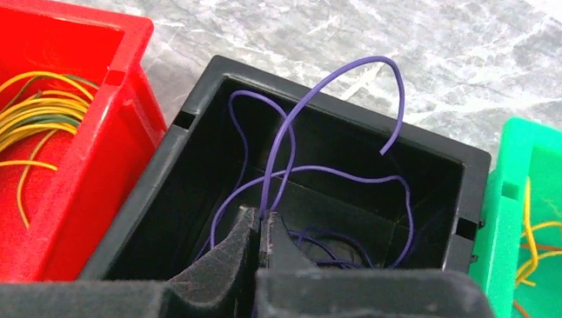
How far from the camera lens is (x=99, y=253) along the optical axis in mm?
122

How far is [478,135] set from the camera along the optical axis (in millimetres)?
243

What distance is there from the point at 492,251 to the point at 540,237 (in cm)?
9.6

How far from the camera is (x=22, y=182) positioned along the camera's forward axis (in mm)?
209

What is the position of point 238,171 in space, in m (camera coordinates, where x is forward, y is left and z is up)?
(0.208, 0.023, -0.007)

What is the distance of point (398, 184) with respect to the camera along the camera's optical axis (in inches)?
6.82

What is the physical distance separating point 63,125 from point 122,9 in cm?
10.6

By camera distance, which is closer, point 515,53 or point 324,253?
point 324,253

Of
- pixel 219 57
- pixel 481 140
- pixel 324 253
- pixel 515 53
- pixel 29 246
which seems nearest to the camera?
pixel 29 246

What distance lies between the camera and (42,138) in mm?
223

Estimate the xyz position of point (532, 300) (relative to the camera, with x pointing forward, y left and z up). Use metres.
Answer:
(0.195, -0.133, -0.075)

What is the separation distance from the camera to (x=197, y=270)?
0.09 meters

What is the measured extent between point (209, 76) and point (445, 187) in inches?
4.17

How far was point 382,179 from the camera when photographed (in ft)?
0.56

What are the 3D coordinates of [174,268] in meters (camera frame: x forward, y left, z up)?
(0.170, 0.049, -0.050)

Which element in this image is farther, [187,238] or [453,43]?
[453,43]

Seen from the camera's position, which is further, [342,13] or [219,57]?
[342,13]

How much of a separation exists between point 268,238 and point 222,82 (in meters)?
0.07

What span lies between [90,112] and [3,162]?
0.11 m

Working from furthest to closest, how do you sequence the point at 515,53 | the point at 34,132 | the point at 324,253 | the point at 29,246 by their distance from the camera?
the point at 515,53
the point at 34,132
the point at 324,253
the point at 29,246

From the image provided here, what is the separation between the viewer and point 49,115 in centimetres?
21.6

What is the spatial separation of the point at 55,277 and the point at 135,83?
0.270ft

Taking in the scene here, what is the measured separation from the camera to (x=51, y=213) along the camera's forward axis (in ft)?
0.42
